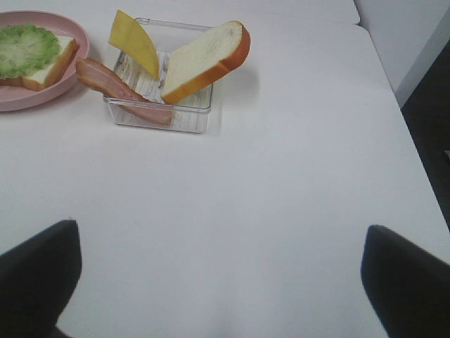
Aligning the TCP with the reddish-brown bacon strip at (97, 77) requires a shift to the left.
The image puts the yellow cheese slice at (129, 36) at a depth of 0.491 meters.
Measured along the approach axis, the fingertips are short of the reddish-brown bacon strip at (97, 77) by 0.322 meters.
